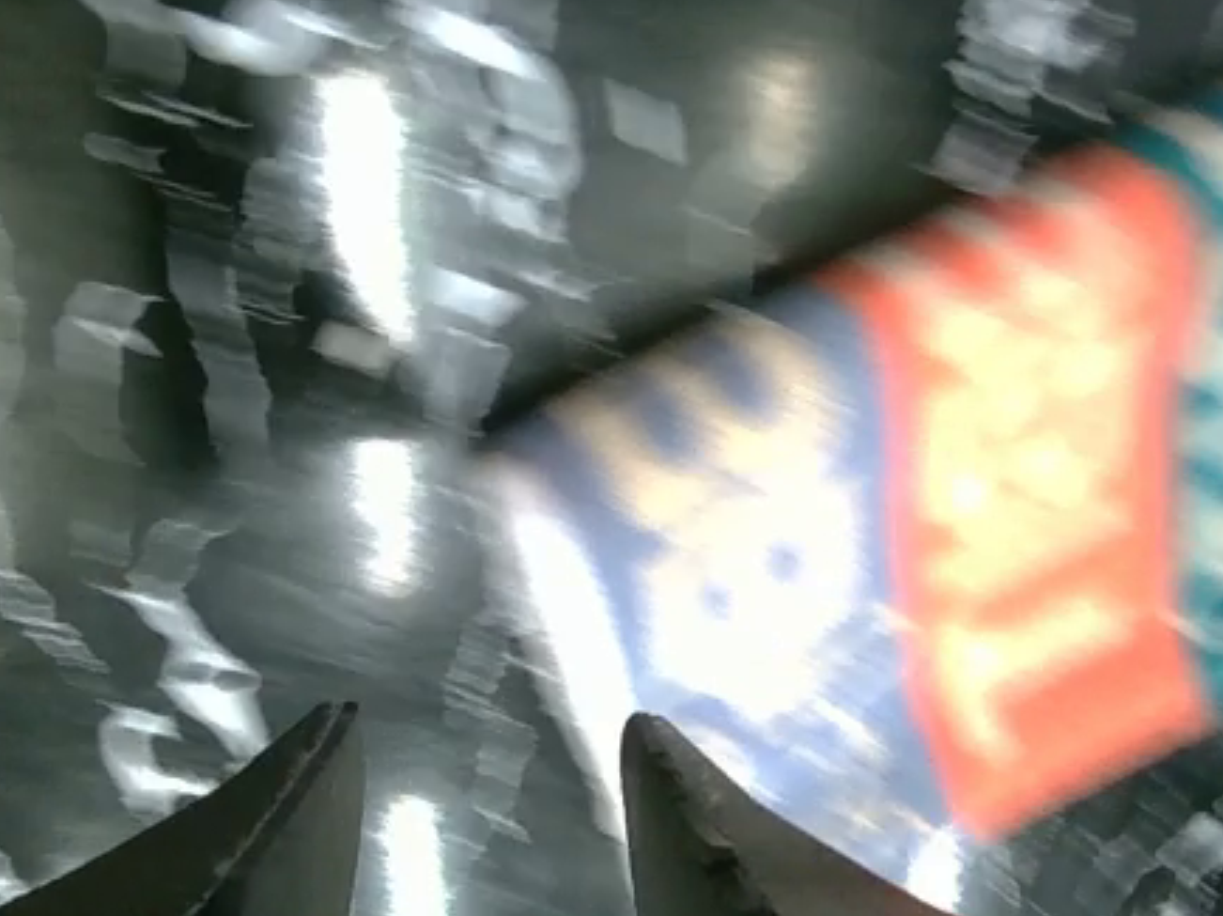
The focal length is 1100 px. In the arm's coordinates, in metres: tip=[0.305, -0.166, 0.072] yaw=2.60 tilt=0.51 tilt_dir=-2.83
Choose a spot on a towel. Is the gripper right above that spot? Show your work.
Towel: at (953, 531)
Going straight down, the gripper lands at: (377, 547)
Error right in the image: about 0.110 m
Error up in the image: about -0.001 m
Image right, in the arm's axes = (cos(yaw), sin(yaw)) = (cos(2.60), sin(2.60)) = (-0.857, 0.516)
Image up, in the arm's axes = (-sin(yaw), cos(yaw)) = (-0.516, -0.857)
Move = error right * image right + error up * image up = 0.110 * (-0.857, 0.516) + (-0.001) * (-0.516, -0.857) = (-0.094, 0.058) m
Target = tip + move = (0.305, -0.166) + (-0.094, 0.058) = (0.211, -0.108) m
Length of the move = sqrt((-0.094)^2 + 0.058^2) = 0.110 m
Lined up (within 0.02 m)? 0.110 >= 0.02, so no
